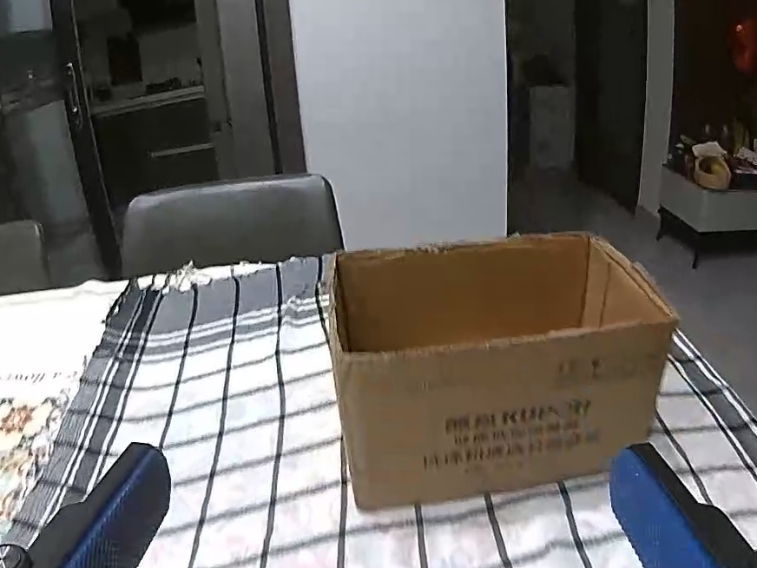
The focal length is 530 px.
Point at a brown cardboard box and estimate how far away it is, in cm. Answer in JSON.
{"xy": [509, 362], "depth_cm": 32.4}
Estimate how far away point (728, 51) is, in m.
2.046
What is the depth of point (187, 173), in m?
3.242
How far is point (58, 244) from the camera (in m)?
1.648
